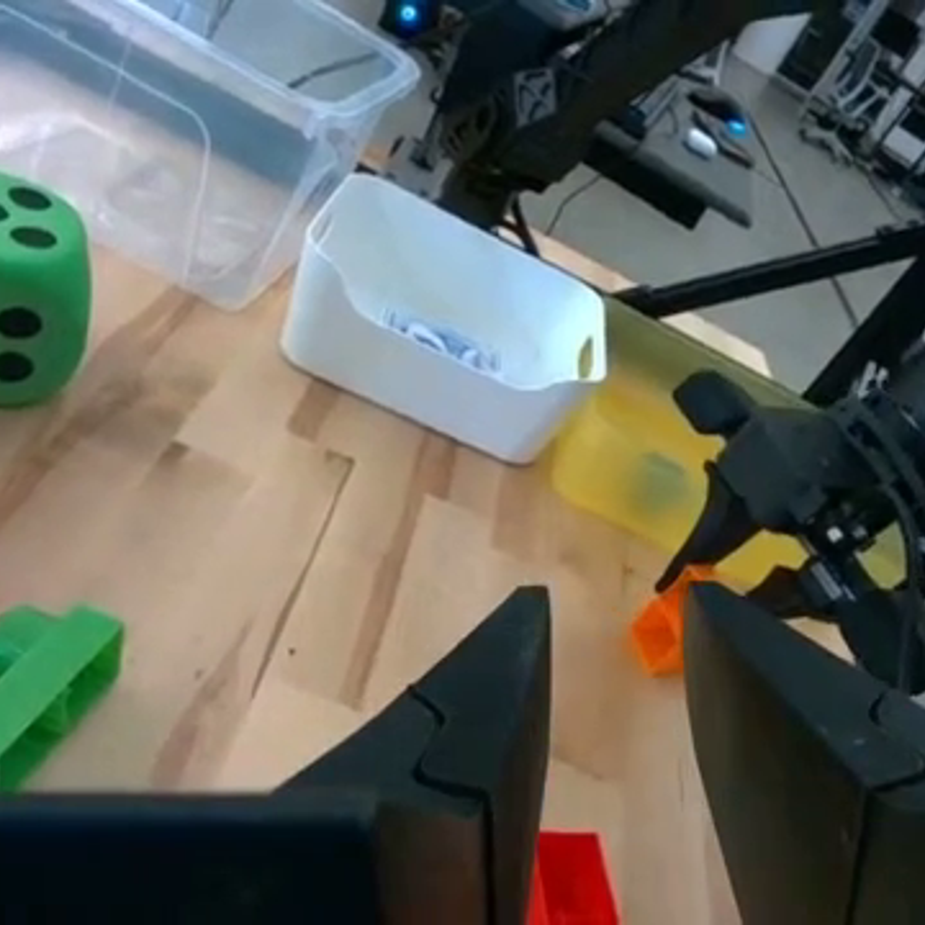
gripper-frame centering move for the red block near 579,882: 0.2 centimetres to the right, then 19.8 centimetres down
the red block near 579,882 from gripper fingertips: 24.5 centimetres
